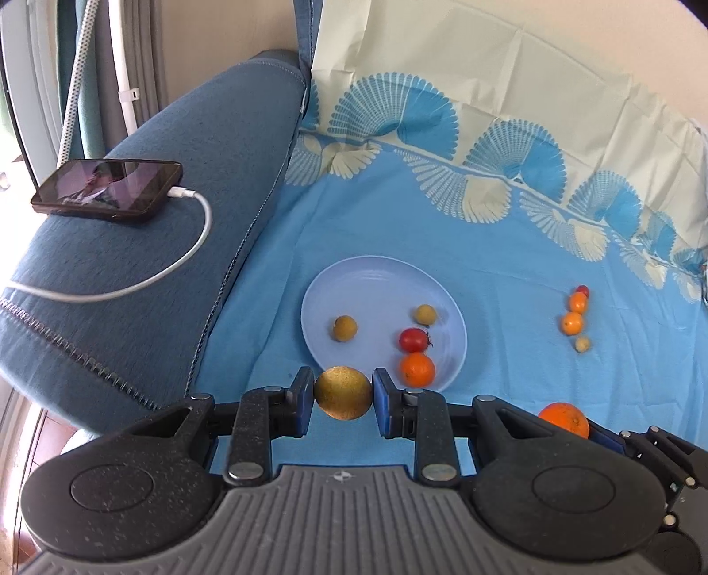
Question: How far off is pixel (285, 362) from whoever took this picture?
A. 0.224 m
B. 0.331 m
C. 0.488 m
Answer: B. 0.331 m

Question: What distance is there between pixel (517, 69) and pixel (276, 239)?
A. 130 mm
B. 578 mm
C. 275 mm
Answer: B. 578 mm

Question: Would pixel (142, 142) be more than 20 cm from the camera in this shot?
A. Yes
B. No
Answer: A. Yes

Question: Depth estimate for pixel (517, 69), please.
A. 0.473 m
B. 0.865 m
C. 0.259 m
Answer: A. 0.473 m

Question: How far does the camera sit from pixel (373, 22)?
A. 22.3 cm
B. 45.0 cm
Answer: B. 45.0 cm

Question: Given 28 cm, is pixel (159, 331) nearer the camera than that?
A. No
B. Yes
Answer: B. Yes

